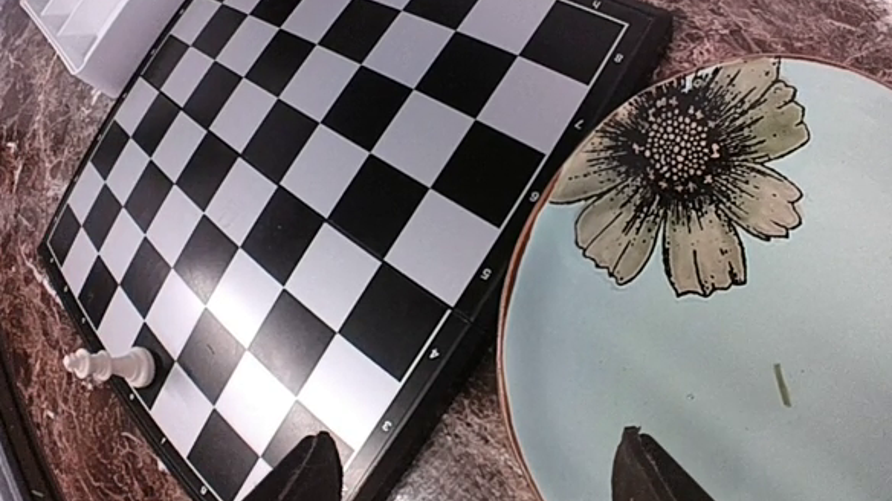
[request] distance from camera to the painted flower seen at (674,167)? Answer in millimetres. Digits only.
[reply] 176
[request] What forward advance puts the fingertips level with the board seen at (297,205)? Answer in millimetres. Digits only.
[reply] 125
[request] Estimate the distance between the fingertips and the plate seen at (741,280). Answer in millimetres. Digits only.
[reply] 115
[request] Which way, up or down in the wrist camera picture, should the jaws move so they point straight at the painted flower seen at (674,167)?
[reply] up
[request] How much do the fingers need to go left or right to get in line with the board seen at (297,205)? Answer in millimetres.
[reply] left: 75
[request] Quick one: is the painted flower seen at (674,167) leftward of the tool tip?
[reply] No.
